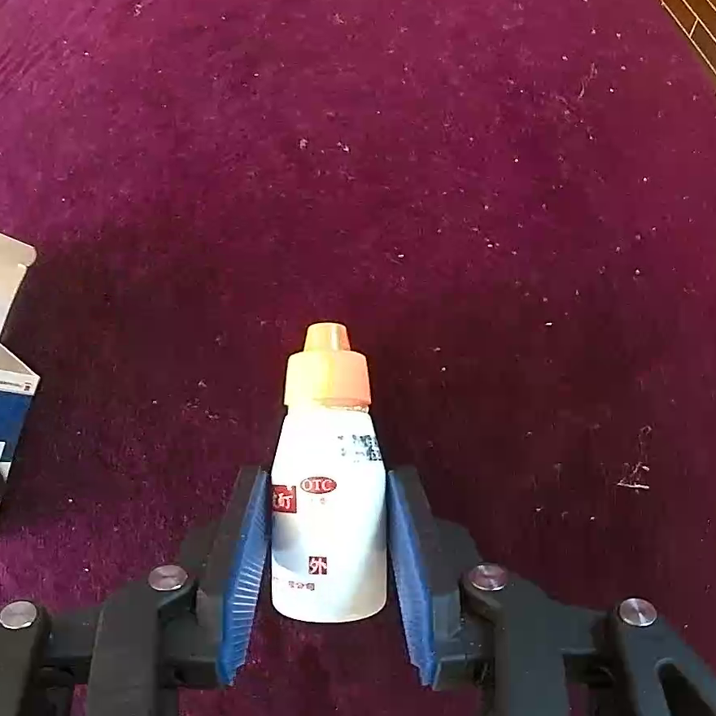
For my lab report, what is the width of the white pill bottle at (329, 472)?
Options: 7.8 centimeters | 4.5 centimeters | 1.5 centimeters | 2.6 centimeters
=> 2.6 centimeters
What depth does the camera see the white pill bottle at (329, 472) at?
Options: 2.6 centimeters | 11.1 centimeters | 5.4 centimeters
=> 11.1 centimeters
